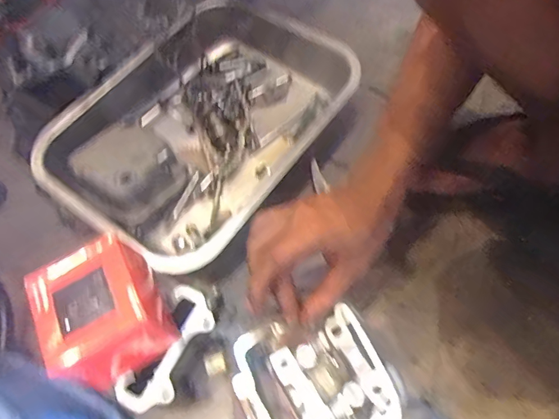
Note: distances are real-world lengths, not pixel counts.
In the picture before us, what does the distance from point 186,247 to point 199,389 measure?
6.02 inches

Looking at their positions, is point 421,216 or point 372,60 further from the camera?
point 372,60

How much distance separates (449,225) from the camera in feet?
1.604

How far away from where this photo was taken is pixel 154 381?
364 millimetres

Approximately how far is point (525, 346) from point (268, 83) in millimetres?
439

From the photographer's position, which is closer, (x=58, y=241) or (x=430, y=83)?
(x=430, y=83)

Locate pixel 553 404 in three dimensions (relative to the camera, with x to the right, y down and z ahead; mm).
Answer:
(245, 175, 394)

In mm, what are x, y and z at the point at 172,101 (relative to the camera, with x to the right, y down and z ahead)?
(-148, -150, 617)

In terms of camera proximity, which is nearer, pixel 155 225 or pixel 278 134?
pixel 155 225

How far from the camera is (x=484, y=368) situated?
0.415 meters

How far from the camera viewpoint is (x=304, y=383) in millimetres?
343

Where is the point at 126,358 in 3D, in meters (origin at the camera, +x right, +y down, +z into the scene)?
(-0.123, 0.119, 0.361)

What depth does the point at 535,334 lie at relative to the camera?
427 millimetres

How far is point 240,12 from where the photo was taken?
652mm

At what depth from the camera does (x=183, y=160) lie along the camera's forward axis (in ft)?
1.898

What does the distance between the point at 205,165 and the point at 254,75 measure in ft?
0.486

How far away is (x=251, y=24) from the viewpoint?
65.6cm

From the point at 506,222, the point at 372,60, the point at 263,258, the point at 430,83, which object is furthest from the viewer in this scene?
the point at 372,60

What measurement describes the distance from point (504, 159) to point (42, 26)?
53.7cm

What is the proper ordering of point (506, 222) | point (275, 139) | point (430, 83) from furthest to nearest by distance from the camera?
point (275, 139), point (506, 222), point (430, 83)

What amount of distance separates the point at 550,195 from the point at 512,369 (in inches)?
7.22

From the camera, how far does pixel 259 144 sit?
0.573 meters

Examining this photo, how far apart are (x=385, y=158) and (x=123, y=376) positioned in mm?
279
